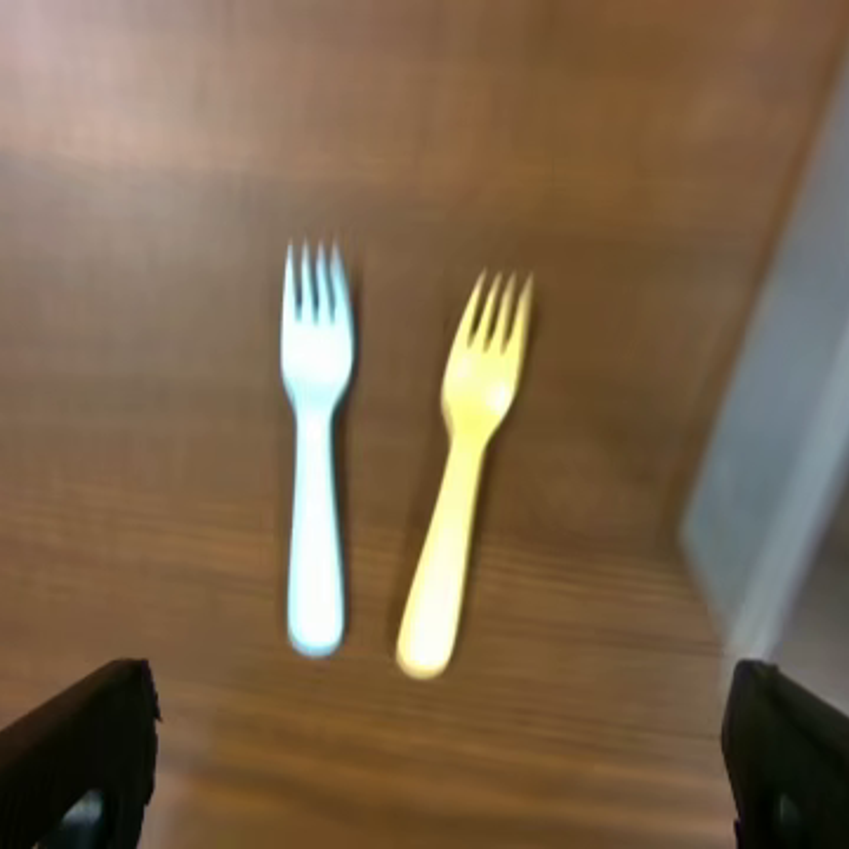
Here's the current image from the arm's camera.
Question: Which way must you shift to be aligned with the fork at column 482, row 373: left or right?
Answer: right

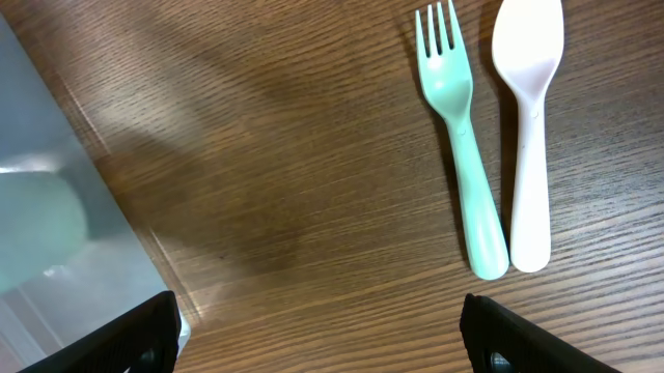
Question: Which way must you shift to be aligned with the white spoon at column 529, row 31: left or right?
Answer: right

